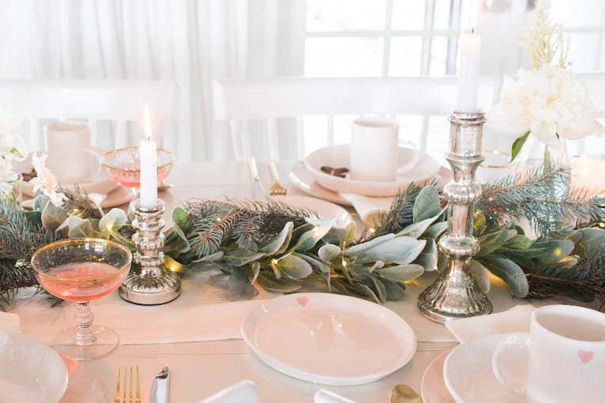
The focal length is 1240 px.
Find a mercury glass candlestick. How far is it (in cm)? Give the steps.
Position in the image: (460, 232)
Edges: (450, 319), (469, 113)
Span in pixels = √((469 - 450)² + (319 - 113)²) = 207 px
Actual span ≈ 21.5 cm
Distance = focal length · actual span / span in pixels = 1240 · 21.5 / 207 = 128.8 cm
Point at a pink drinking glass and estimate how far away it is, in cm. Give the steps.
Position in the image: (82, 287)
Edges: (79, 239), (86, 360)
Span in pixels = √((86 - 79)² + (360 - 239)²) = 121 px
Actual span ≈ 12.3 cm
Distance = focal length · actual span / span in pixels = 1240 · 12.3 / 121 = 126.0 cm
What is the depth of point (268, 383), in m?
1.165
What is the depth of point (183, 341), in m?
1.245
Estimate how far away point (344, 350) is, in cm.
121.0
